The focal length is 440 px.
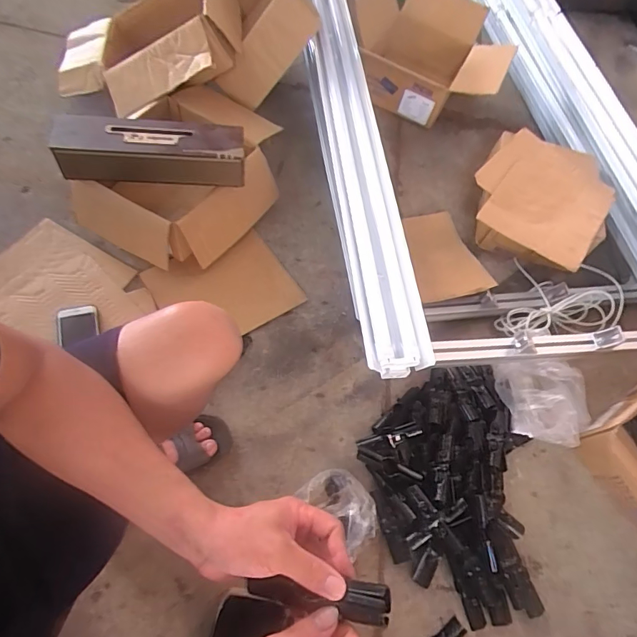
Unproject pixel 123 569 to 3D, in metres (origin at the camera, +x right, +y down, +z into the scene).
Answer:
(-0.340, 0.438, 0.766)

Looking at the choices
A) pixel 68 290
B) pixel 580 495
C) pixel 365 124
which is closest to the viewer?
pixel 580 495

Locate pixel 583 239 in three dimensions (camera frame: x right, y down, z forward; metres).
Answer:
(0.645, -0.192, 1.070)

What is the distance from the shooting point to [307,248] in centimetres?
114.2

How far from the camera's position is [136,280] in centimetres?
107.0

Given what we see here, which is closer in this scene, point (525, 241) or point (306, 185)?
point (525, 241)

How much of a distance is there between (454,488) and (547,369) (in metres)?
0.322

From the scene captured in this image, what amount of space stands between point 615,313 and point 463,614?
81.3cm

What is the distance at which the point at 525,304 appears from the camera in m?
1.073

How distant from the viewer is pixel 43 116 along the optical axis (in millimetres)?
1430

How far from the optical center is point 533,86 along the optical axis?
1516 mm

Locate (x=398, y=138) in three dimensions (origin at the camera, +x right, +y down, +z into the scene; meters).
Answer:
(0.257, -0.574, 1.403)

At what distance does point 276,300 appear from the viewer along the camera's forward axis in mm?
1054

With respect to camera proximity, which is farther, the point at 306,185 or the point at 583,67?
the point at 583,67

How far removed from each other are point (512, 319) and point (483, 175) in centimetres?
39.0

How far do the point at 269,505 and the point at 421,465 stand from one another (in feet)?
1.684

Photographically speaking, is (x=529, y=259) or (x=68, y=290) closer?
(x=68, y=290)

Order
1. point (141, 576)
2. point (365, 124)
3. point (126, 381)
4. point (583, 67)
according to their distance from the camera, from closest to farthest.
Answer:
1. point (126, 381)
2. point (141, 576)
3. point (365, 124)
4. point (583, 67)

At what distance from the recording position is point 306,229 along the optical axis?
1.172 m

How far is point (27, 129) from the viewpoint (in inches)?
54.46

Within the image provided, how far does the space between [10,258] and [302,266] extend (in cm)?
73.1

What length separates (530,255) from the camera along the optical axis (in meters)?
1.171

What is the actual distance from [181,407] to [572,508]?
0.834 meters
